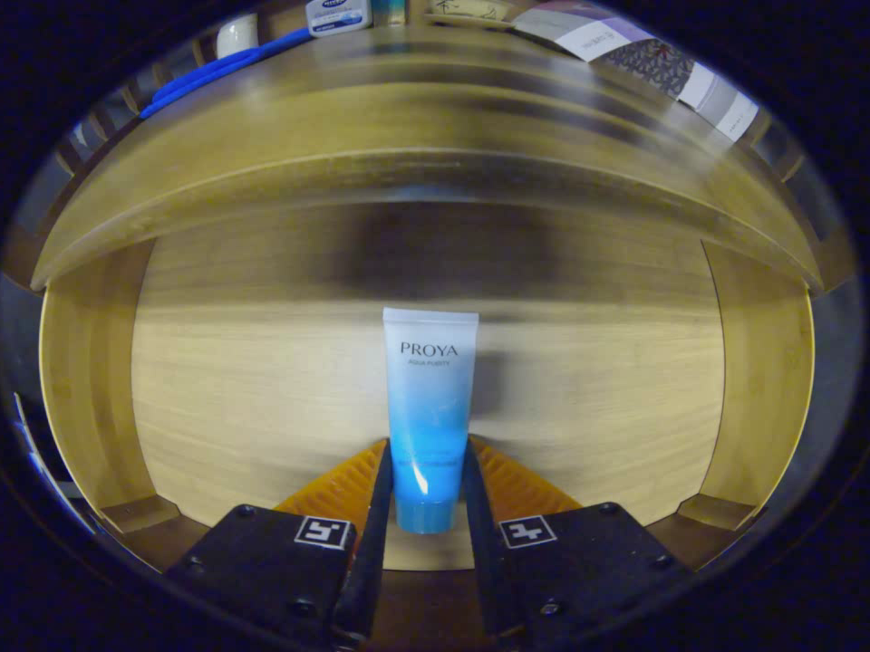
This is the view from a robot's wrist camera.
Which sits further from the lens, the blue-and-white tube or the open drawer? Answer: open drawer
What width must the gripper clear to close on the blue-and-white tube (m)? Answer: 0.032
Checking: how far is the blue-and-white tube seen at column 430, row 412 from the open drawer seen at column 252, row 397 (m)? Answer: 0.100
